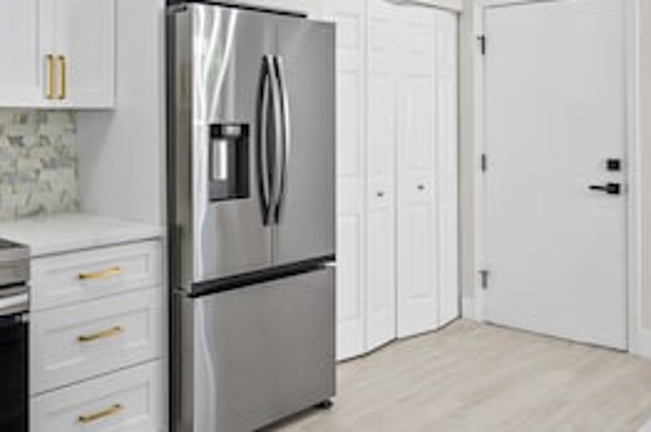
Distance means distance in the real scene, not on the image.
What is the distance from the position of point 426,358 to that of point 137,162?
219 centimetres

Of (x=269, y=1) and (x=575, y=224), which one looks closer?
(x=269, y=1)

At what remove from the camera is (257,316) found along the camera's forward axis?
3.20 meters

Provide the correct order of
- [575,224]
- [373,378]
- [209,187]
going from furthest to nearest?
[575,224] → [373,378] → [209,187]

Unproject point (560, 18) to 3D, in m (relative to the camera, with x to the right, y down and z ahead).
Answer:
(1.34, -1.18, 4.73)

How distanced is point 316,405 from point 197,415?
797 mm

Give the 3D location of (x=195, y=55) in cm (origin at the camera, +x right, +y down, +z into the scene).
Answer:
(-50, -61, 282)

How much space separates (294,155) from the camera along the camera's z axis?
3.30 meters

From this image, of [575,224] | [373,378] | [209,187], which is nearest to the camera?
[209,187]

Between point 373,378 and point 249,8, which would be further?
point 373,378

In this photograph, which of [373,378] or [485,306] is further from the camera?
[485,306]

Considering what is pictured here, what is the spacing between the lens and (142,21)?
9.39 ft

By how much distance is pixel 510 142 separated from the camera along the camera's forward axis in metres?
5.01

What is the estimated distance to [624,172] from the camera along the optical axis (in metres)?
4.64

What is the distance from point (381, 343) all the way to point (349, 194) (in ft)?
3.03

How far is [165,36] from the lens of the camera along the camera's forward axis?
2.85 meters

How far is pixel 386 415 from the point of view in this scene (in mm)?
3634

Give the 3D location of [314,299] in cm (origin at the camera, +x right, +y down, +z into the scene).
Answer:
(-7, 35, 348)

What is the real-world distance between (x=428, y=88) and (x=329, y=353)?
1974mm

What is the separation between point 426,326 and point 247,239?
6.91ft

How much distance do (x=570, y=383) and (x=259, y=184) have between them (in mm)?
2024

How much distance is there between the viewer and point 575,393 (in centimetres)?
407

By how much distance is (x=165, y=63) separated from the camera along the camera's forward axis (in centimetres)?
286
